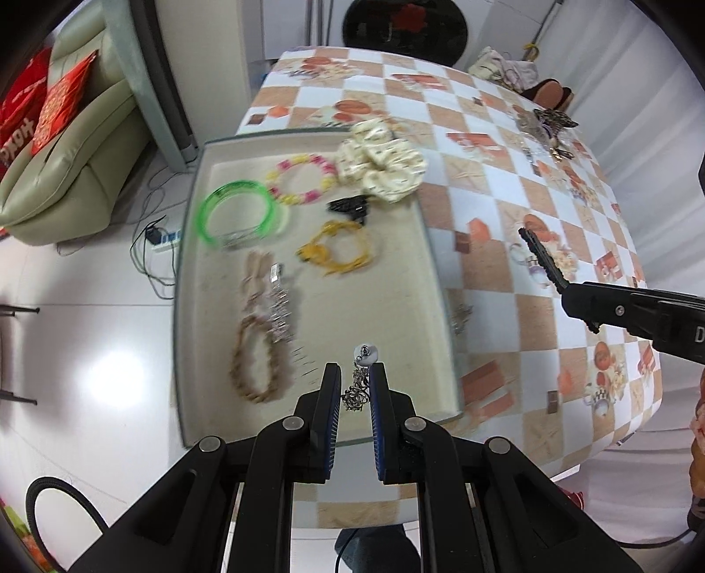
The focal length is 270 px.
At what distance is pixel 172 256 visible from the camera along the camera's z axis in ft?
2.525

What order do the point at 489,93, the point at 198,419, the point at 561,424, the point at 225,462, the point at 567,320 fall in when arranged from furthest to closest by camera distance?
1. the point at 489,93
2. the point at 567,320
3. the point at 561,424
4. the point at 198,419
5. the point at 225,462

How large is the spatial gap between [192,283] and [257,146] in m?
0.162

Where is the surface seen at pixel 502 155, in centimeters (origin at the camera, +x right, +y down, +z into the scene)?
(22.5, -22.3, 32.9)

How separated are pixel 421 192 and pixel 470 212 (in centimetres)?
6.3

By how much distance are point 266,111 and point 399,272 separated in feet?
0.944

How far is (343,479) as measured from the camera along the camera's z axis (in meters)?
0.182

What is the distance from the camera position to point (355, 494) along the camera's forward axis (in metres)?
0.178

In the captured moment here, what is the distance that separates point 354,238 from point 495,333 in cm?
16.5

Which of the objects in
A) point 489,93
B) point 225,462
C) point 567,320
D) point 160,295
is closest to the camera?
point 225,462

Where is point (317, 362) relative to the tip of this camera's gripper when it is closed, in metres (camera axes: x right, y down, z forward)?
(-0.029, 0.013, 0.077)

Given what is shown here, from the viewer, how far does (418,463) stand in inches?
2.68

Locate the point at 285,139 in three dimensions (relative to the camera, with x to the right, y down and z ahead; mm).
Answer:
(-75, -174, 247)

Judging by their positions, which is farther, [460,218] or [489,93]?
[489,93]

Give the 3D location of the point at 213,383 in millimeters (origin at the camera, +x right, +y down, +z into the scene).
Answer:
(-113, 65, 189)

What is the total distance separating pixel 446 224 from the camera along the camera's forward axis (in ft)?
0.886

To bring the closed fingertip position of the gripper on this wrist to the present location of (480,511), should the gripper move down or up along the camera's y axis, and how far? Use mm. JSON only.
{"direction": "down", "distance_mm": 24}

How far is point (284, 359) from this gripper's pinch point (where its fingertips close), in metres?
0.093

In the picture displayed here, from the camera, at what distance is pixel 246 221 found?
234 millimetres

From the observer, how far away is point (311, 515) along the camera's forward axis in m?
0.168

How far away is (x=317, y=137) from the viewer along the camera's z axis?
0.833 ft

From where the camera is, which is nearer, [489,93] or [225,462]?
[225,462]

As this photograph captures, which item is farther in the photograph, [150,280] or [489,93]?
[150,280]

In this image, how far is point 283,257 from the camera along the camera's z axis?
22.8 cm

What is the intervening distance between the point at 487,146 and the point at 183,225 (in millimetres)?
410

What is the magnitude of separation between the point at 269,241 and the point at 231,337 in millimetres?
90

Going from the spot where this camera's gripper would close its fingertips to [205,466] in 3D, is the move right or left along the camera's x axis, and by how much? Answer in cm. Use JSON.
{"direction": "left", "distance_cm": 4.0}
